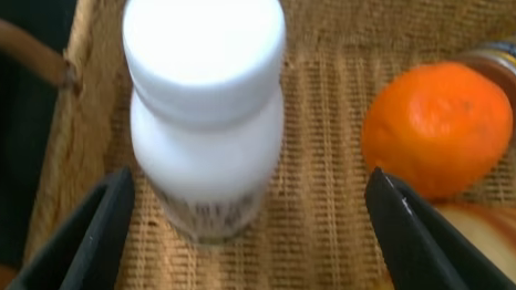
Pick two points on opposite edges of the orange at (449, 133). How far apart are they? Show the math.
True span ~ 6.8 cm
Endpoints: (377, 97), (500, 159)
Apparent span = sqrt((500 - 377)**2 + (159 - 97)**2) = 138 px
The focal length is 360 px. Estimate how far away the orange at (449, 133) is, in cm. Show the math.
Distance from the camera = focal length * true span / apparent span = 360 * 6.8 / 138 = 17.7 cm
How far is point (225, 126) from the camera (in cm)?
9.7
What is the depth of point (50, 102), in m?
0.258
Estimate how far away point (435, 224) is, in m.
0.097
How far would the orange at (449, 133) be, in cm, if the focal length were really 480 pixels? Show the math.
Distance from the camera = focal length * true span / apparent span = 480 * 6.8 / 138 = 23.7 cm
